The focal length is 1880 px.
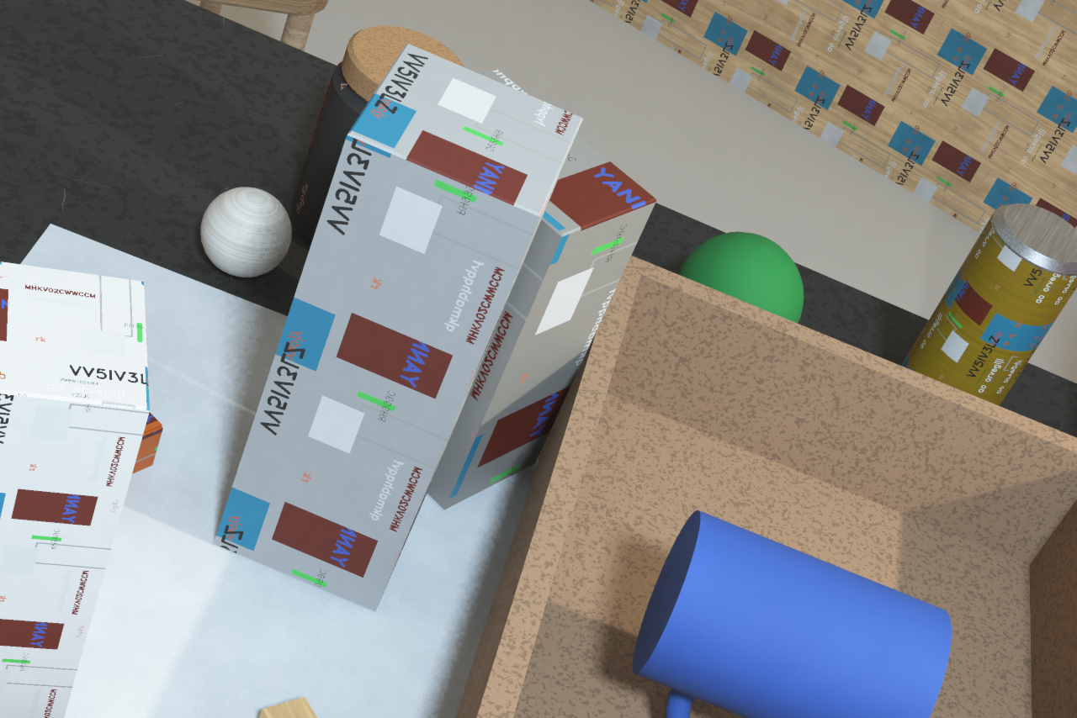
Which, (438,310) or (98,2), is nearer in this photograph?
(438,310)

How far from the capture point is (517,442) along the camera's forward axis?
2.745 ft

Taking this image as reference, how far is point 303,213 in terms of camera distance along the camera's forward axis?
93.2 centimetres

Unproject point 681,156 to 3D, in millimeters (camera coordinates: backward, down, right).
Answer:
(-2972, -319, 226)

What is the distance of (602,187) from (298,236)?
0.227 metres

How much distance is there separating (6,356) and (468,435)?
11.80 inches

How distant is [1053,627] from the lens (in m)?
0.867

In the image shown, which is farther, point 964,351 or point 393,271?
point 964,351

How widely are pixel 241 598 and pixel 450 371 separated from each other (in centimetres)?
13.9

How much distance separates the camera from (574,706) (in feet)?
2.500

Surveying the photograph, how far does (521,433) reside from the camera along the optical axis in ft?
2.734

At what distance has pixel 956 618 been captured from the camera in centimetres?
88.3

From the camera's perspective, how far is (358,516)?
2.429ft

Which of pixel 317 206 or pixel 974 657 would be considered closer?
pixel 974 657

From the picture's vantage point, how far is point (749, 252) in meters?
0.945

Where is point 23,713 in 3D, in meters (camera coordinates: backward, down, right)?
(-0.612, 0.115, -0.167)

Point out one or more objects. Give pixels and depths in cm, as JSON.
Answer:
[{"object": "can", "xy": [1000, 303], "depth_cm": 91.5}]

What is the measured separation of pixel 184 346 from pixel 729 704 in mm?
303
